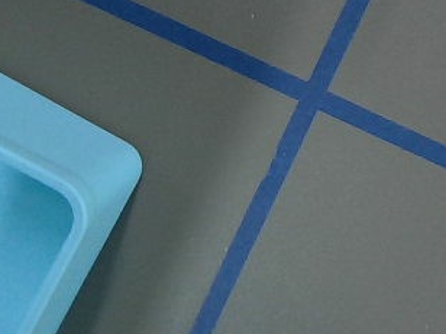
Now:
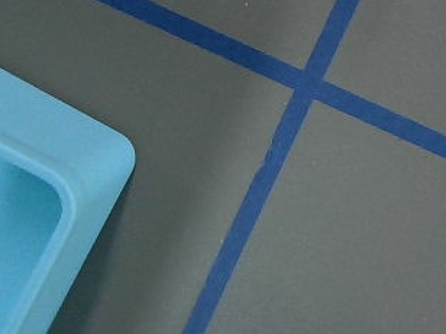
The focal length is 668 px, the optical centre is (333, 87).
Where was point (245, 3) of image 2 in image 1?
[251, 15]
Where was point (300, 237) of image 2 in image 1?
[303, 246]
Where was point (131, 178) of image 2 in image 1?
[137, 188]
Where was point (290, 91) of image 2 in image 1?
[294, 102]
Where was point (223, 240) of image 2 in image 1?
[228, 249]
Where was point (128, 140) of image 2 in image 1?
[135, 150]
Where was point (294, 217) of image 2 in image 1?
[298, 226]
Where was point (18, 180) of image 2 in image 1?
[26, 189]
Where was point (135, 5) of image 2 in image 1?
[142, 16]
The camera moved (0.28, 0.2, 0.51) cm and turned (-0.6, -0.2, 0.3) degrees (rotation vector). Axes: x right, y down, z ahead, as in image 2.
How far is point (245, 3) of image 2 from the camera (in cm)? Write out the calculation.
Match in image 1: (251, 15)
Lens distortion: small
With the camera's turn undone = (251, 15) rotated by (0.6, 0.2, -0.3) degrees = (253, 8)
Shift in x = 253 - 245 = 8 px, too small to triangulate
Depth: about 31.7 cm
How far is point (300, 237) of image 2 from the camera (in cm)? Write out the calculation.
Match in image 1: (303, 246)
Lens distortion: small
With the camera's turn undone = (303, 246) rotated by (0.6, 0.2, -0.3) degrees = (306, 239)
Shift in x = 306 - 300 = 6 px, too small to triangulate
Depth: about 32.4 cm
